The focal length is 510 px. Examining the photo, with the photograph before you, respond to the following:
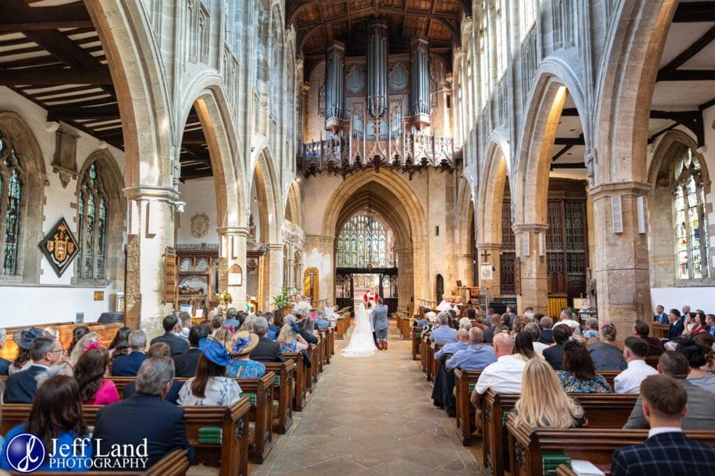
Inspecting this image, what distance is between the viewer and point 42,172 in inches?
456

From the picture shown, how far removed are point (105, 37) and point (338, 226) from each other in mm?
20398

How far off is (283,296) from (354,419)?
27.4 ft

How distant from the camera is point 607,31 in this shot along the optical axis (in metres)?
7.48

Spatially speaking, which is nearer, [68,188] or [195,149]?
[68,188]

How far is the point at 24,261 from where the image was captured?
1127 cm

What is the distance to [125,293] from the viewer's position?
752cm

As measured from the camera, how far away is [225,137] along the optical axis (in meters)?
11.4

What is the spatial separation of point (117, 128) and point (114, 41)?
762 centimetres

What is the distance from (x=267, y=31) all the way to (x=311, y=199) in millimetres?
8473

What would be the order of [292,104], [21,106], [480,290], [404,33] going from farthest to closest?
[404,33], [292,104], [480,290], [21,106]

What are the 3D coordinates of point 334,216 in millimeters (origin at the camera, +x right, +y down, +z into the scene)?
(-1040, -978, 22562)

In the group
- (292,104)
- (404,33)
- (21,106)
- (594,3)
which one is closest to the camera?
(594,3)

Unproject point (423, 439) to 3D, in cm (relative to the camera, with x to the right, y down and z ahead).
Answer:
(69, 212, 533)

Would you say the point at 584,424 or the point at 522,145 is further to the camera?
the point at 522,145

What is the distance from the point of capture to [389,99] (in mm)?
21562

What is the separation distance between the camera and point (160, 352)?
3.68 meters

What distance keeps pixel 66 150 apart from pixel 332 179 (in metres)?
11.6

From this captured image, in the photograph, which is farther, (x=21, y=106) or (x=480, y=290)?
(x=480, y=290)

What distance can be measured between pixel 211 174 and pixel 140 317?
1197 cm

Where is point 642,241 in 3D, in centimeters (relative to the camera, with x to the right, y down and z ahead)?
(410, 5, 731)

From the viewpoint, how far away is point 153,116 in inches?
296

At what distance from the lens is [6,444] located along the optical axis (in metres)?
2.24
